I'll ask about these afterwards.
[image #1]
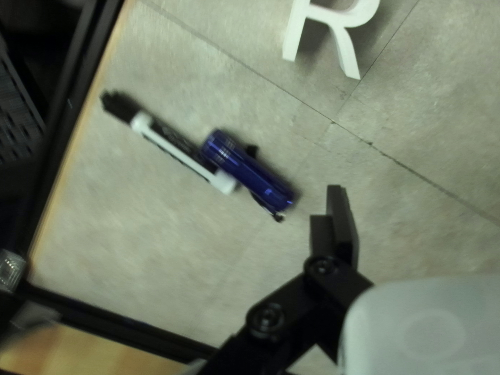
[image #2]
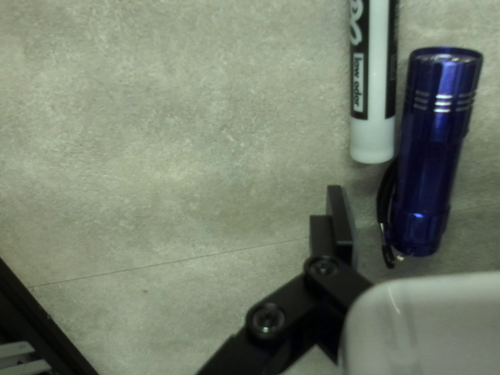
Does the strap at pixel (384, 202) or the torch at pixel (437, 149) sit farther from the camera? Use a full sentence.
Of the strap at pixel (384, 202) and the torch at pixel (437, 149), the more remote from the camera is the strap.
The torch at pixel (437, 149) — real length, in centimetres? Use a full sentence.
Taking its longest dimension, the torch at pixel (437, 149) measures about 8.9 centimeters.
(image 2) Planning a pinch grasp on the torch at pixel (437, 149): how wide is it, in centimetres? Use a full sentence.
A gripper closing on the torch at pixel (437, 149) needs an opening of about 2.3 centimeters.
